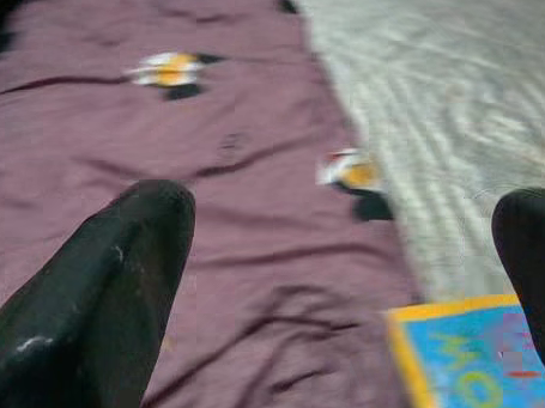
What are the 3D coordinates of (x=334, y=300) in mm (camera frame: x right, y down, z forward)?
(47, 72, 364)

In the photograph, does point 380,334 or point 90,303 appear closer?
point 90,303

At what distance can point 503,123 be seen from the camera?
62.5 cm

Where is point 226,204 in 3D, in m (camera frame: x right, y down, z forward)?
(-0.045, 0.000, 0.497)

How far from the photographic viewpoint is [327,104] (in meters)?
0.628

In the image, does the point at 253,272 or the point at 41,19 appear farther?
the point at 41,19

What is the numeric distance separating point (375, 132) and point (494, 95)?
8.09 inches

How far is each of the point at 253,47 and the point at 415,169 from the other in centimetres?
32.7

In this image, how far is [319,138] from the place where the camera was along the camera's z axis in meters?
0.575

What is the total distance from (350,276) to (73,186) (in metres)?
0.299

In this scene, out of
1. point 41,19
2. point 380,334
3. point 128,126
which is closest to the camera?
point 380,334

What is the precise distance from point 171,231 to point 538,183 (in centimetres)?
55.4

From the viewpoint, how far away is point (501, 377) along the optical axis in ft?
1.196

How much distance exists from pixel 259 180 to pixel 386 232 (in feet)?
0.484

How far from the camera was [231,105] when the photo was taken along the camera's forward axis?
2.066 ft

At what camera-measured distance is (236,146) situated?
568 millimetres

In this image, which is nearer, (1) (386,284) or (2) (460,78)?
(1) (386,284)

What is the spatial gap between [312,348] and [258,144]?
279 millimetres

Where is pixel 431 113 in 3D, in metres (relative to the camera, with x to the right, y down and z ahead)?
(0.217, -0.123, 0.646)

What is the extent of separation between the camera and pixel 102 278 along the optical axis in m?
0.066

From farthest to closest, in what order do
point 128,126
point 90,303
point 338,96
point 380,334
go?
point 338,96 → point 128,126 → point 380,334 → point 90,303

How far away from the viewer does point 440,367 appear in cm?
36.4

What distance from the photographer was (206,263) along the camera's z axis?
446 millimetres
